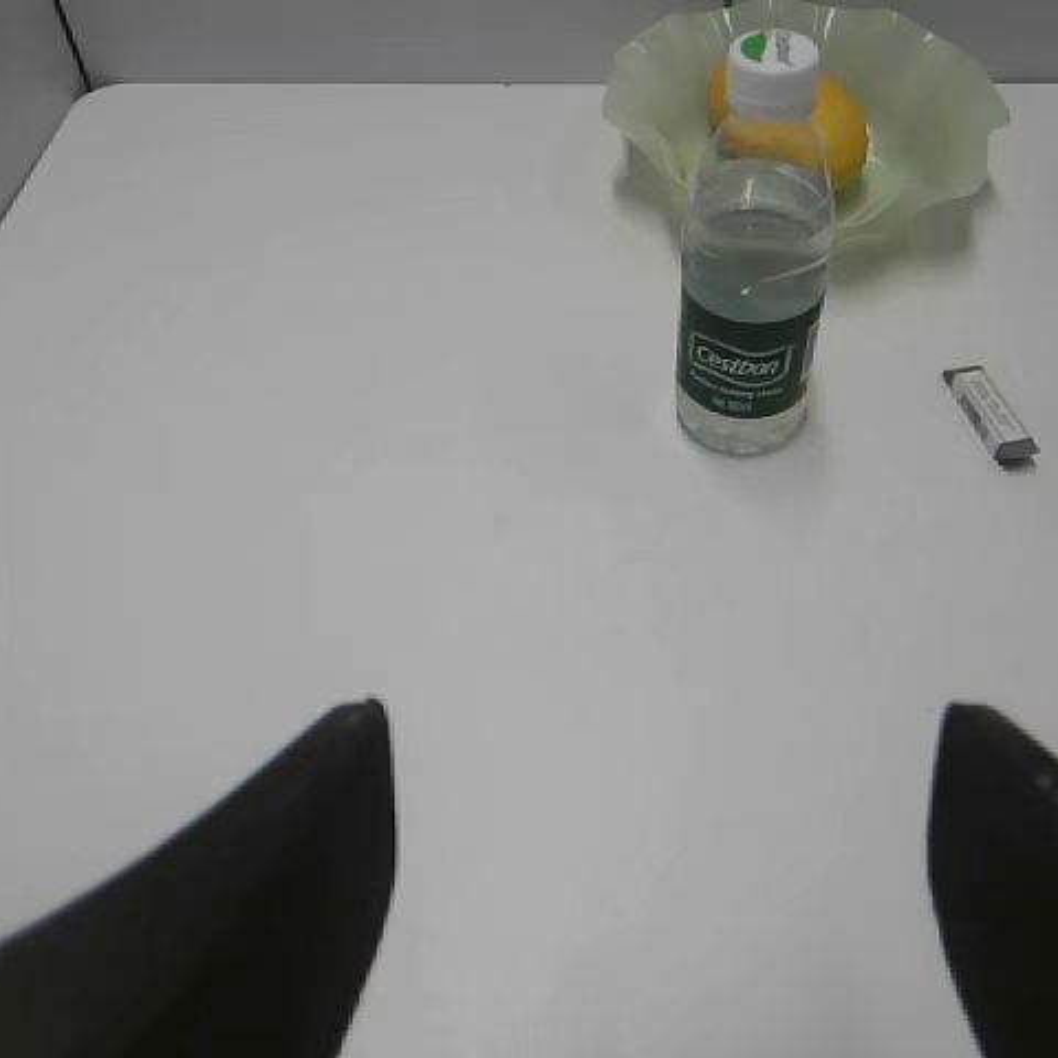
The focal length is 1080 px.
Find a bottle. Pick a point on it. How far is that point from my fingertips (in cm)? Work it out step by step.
Where the fingertips would meet: at (659, 812), depth ≈ 12.0 cm
Bottle: at (759, 221), depth ≈ 39.7 cm
Ahead = object depth - fingertip depth = 39.7 - 12.0 = 27.7 cm
Right of the fingertips ≈ 4.3 cm
Down from the fingertips ≈ -13.4 cm
Distance = √(ahead² + right² + down²) = √(27.7² + 4.3² + (-13.4)²) = 31.1 cm
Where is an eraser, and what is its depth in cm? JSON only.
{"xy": [979, 397], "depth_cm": 49.1}
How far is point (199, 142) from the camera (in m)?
0.63
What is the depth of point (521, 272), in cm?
56.0
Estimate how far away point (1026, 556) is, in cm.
44.2
